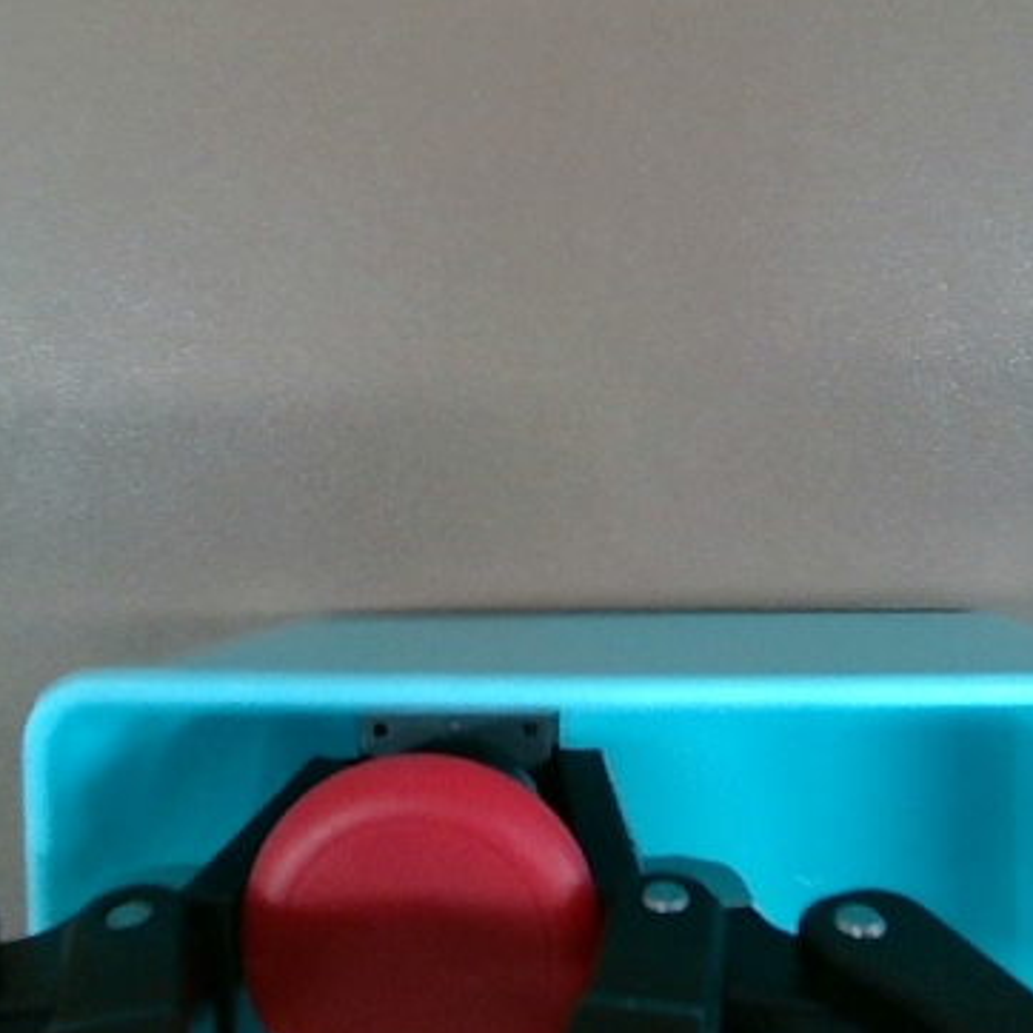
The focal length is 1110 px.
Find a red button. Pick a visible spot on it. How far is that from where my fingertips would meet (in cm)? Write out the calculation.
Where the fingertips would meet: at (453, 812), depth: about 16.4 cm
Red button: at (420, 923), depth: about 11.3 cm
Forward = object depth - fingertip depth = 11.3 - 16.4 = -5.1 cm
Right of the fingertips: about 0.0 cm
Down from the fingertips: about -0.8 cm
Straight-line distance = sqrt(forward^2 + right^2 + down^2) = sqrt((-5.1)^2 + 0.0^2 + (-0.8)^2) = 5.2 cm
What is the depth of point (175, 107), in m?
0.20
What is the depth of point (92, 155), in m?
0.20
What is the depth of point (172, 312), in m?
0.20
